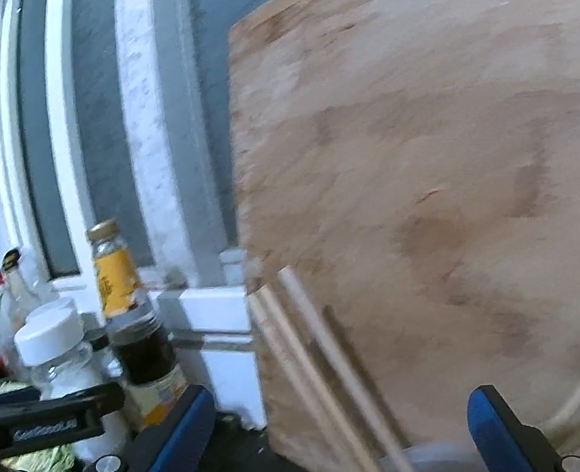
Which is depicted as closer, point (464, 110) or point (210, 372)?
point (464, 110)

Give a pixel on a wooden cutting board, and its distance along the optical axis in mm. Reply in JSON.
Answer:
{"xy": [522, 155], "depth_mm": 131}

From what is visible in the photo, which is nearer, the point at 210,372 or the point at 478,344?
the point at 478,344

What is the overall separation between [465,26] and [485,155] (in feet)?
0.214

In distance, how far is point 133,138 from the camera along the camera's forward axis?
0.360 m

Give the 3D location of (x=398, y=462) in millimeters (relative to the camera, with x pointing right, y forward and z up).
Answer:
(51, 150, -110)

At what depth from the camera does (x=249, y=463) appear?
0.298 metres

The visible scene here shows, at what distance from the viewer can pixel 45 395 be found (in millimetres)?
294

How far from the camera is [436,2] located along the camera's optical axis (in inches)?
5.82

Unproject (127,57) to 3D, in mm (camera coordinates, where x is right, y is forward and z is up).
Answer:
(-179, 338, 196)

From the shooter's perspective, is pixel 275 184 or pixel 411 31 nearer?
pixel 411 31

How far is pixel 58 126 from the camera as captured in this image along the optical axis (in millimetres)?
381

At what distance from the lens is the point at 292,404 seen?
27.2 cm

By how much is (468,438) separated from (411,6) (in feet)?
0.766

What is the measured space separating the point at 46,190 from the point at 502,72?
620 mm

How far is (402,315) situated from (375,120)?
0.345 feet

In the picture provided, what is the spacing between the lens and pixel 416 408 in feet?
0.604

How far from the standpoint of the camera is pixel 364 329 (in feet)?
0.679
